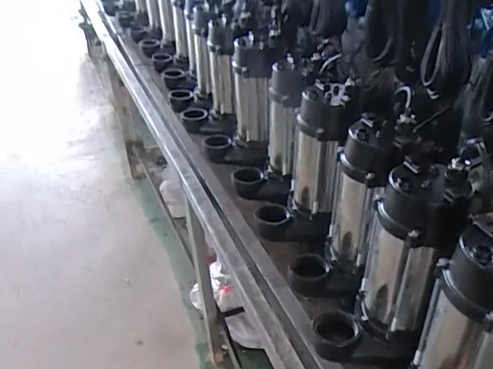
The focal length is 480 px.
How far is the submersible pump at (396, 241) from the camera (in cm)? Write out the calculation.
Edge pixels: (469, 146), (375, 364)
Actual size: about 34.4 cm
Apparent size = sqrt((469 - 375)^2 + (364 - 146)^2) = 237 px
Depth = focal length * actual size / apparent size = 480 * 34.4 / 237 = 69.7 cm
